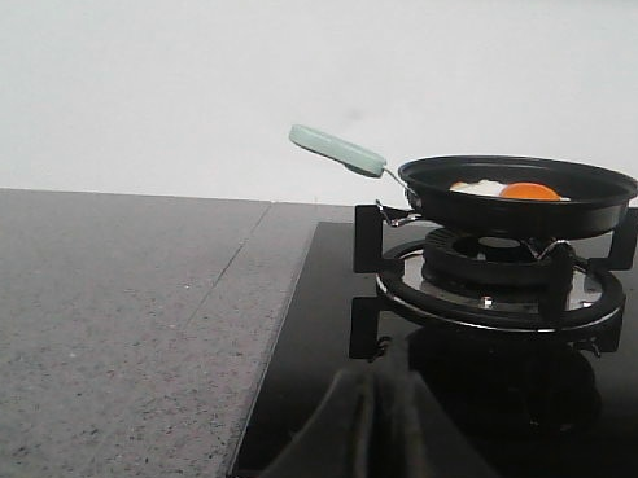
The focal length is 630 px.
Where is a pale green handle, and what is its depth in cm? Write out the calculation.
Location: (337, 149)
Endpoints: (291, 128), (385, 172)
Span in pixels = sqrt((385 - 291)**2 + (172 - 128)**2) = 104 px
True span ~ 6.5 cm
Depth = focal length * true span / span in pixels = 630 * 6.5 / 104 = 39.4 cm
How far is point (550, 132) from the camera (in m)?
0.710
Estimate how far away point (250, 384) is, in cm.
33.3
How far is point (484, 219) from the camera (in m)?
0.381
